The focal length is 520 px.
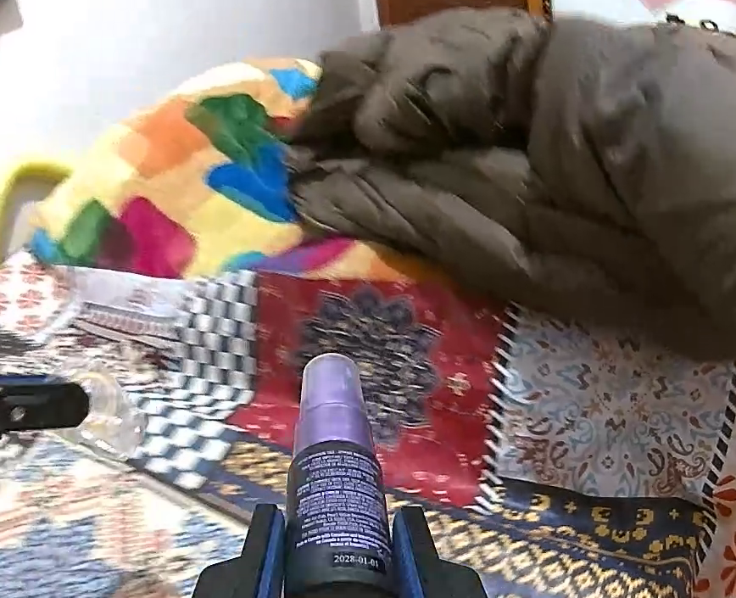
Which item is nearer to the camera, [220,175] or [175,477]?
[175,477]

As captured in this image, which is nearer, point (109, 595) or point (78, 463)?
point (109, 595)

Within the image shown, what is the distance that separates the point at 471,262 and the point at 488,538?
16.2 centimetres

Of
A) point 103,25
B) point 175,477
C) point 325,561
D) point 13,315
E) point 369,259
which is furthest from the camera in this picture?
point 103,25

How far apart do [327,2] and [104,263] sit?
2264 mm

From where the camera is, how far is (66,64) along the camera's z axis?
1172 mm

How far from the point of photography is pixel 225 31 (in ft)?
5.705

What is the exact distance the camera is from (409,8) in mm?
2459

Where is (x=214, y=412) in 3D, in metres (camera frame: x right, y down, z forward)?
(-0.116, 0.085, 0.379)

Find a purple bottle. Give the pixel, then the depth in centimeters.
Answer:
(338, 504), 11.3 centimeters

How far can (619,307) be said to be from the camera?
0.277 metres

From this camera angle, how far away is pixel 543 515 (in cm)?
28.5

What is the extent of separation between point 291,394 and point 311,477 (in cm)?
28.0

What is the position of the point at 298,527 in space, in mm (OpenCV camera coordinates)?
(-16, 51, 109)

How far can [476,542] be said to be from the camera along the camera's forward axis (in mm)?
262

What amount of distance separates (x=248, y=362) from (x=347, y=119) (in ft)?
0.868

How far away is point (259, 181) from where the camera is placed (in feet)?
1.991

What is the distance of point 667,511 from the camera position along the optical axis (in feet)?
0.848
